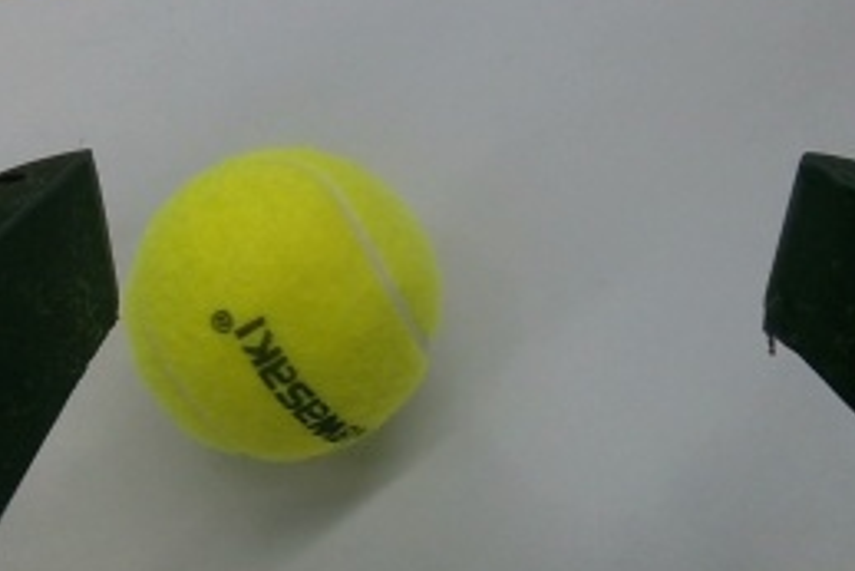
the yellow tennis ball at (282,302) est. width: 6.2 cm
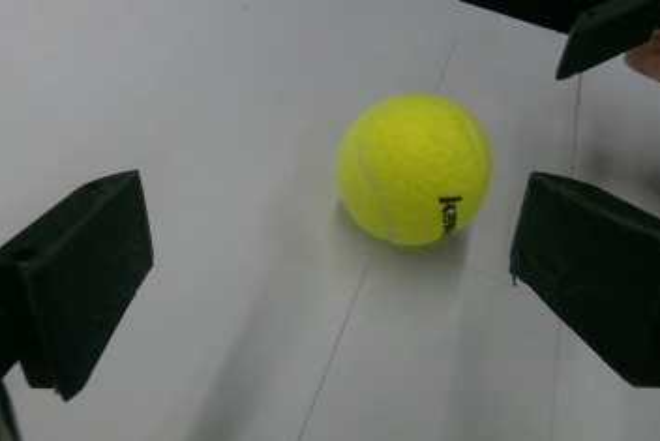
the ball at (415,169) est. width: 6.4 cm
